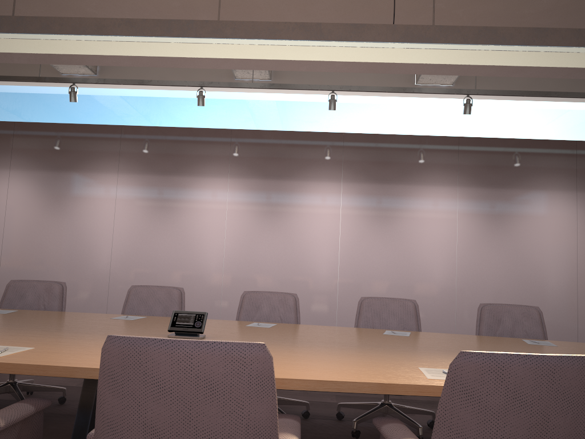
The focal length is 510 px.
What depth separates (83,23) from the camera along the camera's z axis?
2917 millimetres

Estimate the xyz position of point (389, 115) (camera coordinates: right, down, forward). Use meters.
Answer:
(1.40, -1.49, 7.29)

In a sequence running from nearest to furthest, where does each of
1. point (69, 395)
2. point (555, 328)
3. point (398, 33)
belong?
point (398, 33) < point (69, 395) < point (555, 328)

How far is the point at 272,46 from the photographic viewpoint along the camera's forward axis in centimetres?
287

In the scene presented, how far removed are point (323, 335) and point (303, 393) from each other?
1805 millimetres

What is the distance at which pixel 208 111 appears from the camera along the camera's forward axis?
24.4ft

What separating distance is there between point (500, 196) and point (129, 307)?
4984 mm

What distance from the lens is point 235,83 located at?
18.9 feet

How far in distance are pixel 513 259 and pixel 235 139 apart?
13.4 ft

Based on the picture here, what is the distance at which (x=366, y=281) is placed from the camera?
675 cm

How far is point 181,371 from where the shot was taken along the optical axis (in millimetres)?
1360

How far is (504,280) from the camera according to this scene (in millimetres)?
6664

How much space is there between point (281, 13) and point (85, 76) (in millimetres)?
4427

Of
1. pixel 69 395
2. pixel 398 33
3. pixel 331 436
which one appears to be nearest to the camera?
pixel 398 33

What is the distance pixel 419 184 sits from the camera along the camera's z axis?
6.84 m

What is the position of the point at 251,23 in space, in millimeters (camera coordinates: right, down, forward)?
(-231, -1107, 2867)

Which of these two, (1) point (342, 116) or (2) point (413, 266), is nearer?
(2) point (413, 266)

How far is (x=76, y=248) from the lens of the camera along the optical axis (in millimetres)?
6981

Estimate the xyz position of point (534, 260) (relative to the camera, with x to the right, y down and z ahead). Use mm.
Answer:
(3185, 545, 6669)

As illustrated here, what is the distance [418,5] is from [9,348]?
3352 millimetres

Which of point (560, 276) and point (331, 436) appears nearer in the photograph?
point (331, 436)

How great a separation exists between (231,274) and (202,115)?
2.39m

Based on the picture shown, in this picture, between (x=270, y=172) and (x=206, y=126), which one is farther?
(x=206, y=126)
